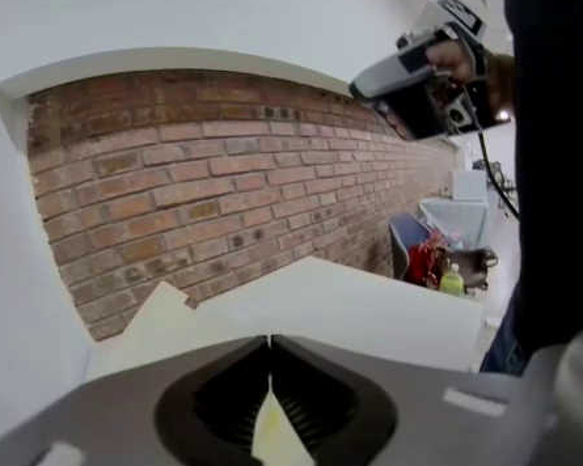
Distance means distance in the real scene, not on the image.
(1) how far is it the spot at pixel (219, 76) to the spot at pixel (292, 177)
Use a full sentence.
Solution: The direct distance between the spot at pixel (219, 76) and the spot at pixel (292, 177) works out to 42.9 cm.
(2) At what distance from the camera does the spot at pixel (427, 162) appear? Use a full sentence.
Solution: The camera is separated from the spot at pixel (427, 162) by 189.1 cm.
(3) What distance separates the spot at pixel (219, 76) from the camera? Use a full sentence.
Solution: The scene depth at the spot at pixel (219, 76) is 50.5 cm.
